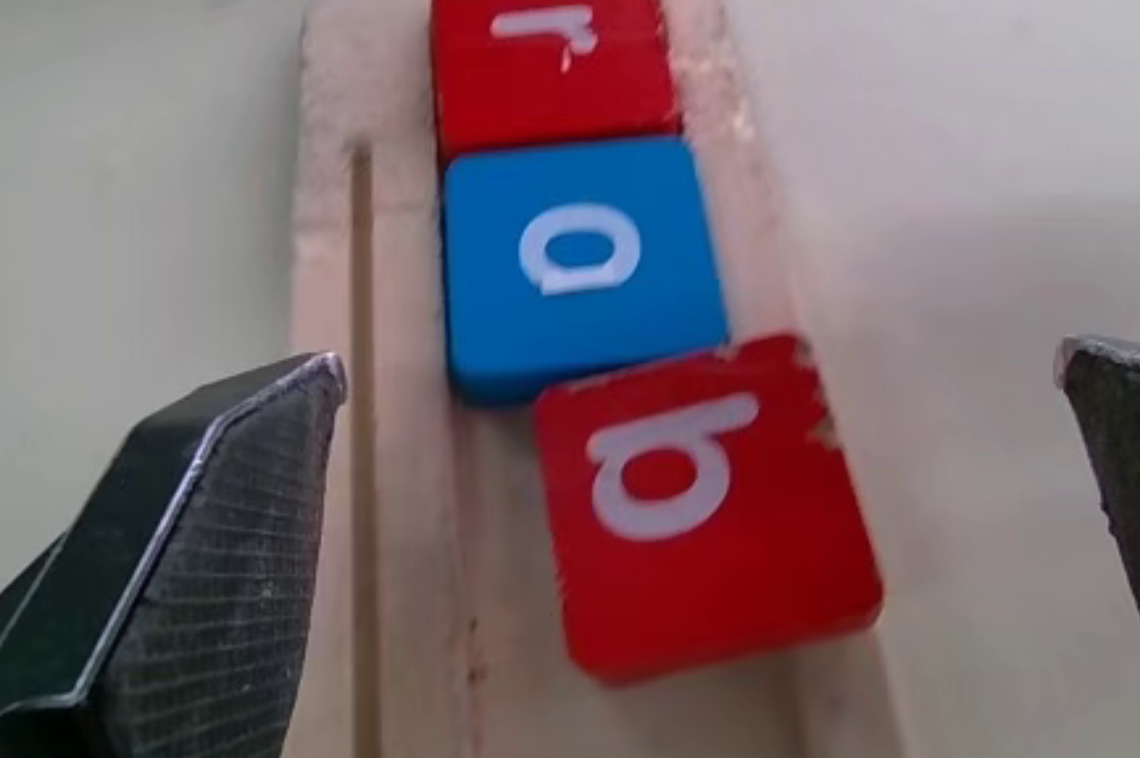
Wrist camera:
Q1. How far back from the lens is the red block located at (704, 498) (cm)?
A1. Depth: 10.4 centimeters.

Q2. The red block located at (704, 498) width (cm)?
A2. Just about 3.0 centimeters.

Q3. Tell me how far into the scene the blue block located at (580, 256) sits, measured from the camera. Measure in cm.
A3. It's roughly 12.3 centimeters from the lens.

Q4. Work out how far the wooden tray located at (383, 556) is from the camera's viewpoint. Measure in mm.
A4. That's 108 millimeters.

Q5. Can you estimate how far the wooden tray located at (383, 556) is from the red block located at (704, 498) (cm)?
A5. It's about 3.4 centimeters.

